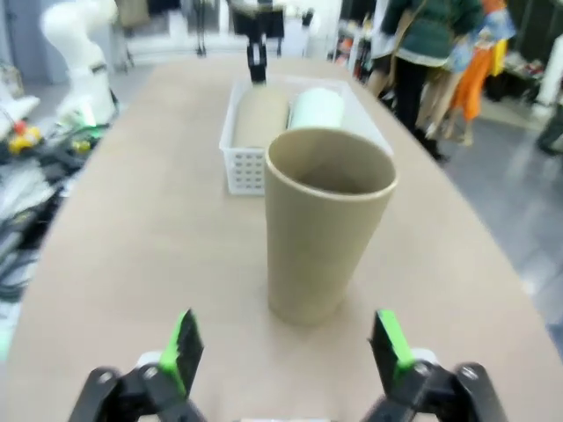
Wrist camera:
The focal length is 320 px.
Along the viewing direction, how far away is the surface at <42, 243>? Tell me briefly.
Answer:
Around 1.6 feet.
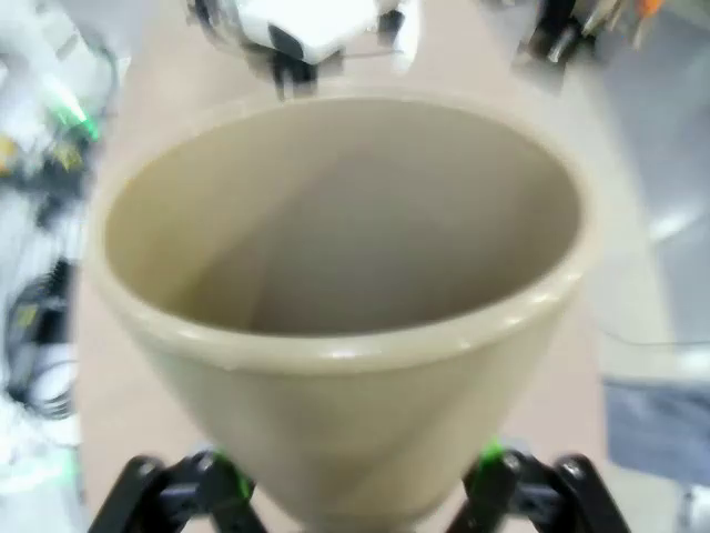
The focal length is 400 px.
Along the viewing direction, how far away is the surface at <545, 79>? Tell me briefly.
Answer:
Around 5.1 feet.
